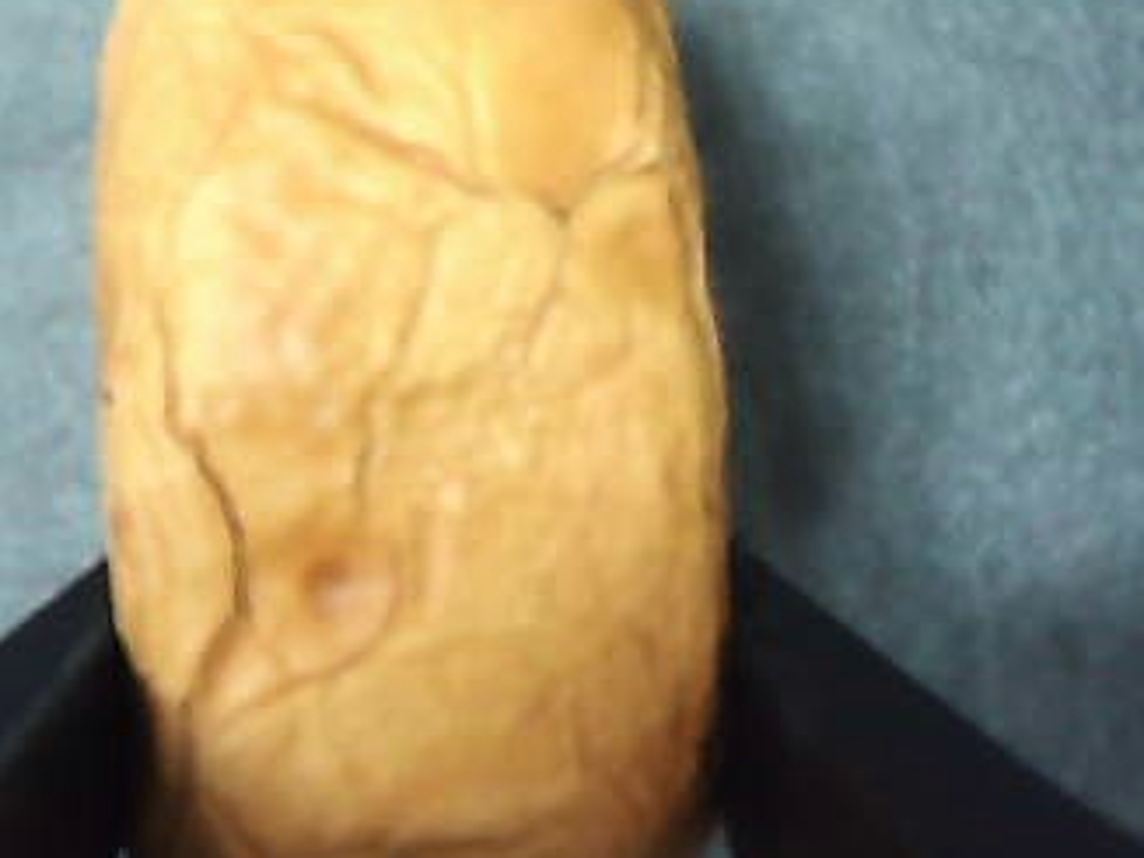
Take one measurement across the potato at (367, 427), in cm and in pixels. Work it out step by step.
True span ≈ 4.2 cm
Endpoints: (99, 435), (725, 417)
Apparent span = √((725 − 99)² + (435 − 417)²) = 626 px
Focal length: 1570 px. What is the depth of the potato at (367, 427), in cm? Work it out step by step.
Depth = focal length × true span / apparent span = 1570 × 4.2 / 626 = 10.5 cm
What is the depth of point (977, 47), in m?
0.155
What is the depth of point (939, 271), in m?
0.152
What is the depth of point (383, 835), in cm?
9.6
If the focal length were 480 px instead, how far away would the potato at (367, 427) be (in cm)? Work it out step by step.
Depth = focal length × true span / apparent span = 480 × 4.2 / 626 = 3.2 cm
